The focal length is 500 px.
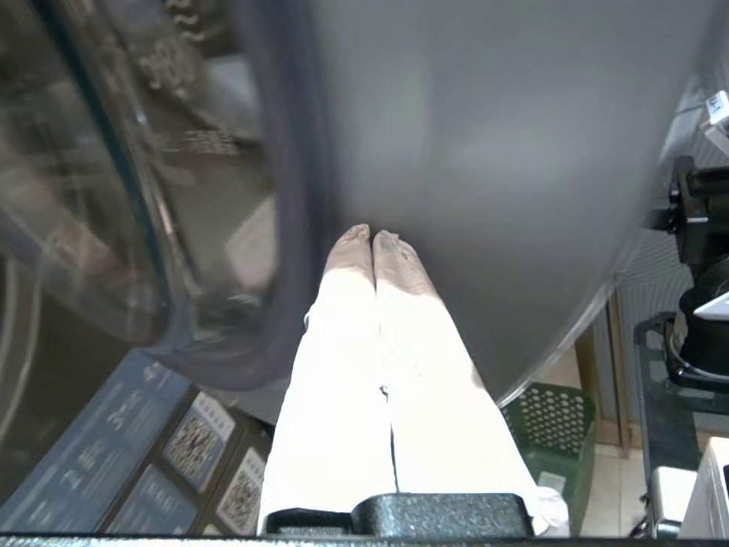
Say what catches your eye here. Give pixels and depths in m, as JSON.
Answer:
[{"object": "green basket", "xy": [552, 433], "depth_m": 1.543}]

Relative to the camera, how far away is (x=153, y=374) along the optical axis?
58.2 centimetres

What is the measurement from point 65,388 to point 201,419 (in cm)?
20.2

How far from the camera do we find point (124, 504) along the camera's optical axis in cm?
51.8

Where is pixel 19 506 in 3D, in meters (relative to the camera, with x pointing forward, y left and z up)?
(0.425, 0.312, -0.211)

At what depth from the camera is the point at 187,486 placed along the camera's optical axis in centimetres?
60.4

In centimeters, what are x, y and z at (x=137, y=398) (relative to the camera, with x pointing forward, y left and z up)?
(55.7, 26.2, -14.4)

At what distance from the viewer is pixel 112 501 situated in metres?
0.507

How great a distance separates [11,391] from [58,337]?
6.6 centimetres

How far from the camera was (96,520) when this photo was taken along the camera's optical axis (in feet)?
1.595

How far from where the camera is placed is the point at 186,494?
602mm

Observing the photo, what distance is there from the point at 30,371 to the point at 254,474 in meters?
0.373

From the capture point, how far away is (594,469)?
1.512 meters

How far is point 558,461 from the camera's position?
1559 millimetres
